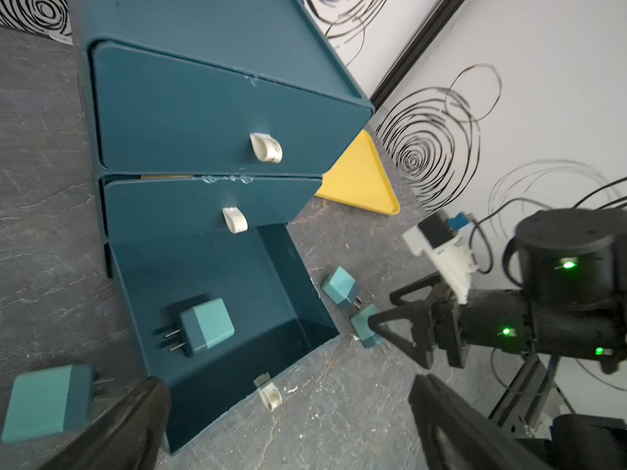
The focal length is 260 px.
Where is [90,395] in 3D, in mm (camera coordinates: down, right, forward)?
(117, -173, 186)

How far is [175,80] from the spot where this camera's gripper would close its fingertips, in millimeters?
138

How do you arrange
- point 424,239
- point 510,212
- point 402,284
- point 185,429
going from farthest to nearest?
1. point 510,212
2. point 402,284
3. point 424,239
4. point 185,429

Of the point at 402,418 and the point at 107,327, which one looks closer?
the point at 107,327

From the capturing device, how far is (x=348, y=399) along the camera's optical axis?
0.33m

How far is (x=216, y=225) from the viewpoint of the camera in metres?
0.24

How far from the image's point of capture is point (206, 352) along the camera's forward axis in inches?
10.32

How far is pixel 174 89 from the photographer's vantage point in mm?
126

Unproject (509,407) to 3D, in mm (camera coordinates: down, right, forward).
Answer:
(277, 333, 483)

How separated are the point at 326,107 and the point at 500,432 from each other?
180 mm

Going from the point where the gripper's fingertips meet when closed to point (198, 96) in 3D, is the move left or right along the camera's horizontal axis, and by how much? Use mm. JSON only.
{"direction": "left", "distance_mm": 52}

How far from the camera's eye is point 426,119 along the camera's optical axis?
75.4 cm

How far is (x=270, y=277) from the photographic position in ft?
1.14

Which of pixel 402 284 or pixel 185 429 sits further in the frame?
pixel 402 284

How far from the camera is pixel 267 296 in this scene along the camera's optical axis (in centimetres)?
33.1

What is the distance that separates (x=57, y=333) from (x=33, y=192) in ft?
0.47

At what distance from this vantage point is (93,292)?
23.3 cm

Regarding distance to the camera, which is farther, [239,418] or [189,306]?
[189,306]

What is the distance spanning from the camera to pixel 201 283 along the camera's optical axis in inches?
11.50

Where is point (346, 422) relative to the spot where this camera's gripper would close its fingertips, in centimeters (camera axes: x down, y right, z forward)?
(15.5, 4.6, 21.8)

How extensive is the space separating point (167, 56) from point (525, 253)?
282 mm

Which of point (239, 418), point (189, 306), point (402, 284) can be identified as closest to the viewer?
point (239, 418)

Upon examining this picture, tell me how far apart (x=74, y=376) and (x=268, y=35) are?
0.28m

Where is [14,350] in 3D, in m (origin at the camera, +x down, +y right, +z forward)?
(0.086, -0.239, 0.186)

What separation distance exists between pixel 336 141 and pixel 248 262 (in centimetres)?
18.8

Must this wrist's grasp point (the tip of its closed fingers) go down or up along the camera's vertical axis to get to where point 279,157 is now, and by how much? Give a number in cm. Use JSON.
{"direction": "up", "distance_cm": 10.0}

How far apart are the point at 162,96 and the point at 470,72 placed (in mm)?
768
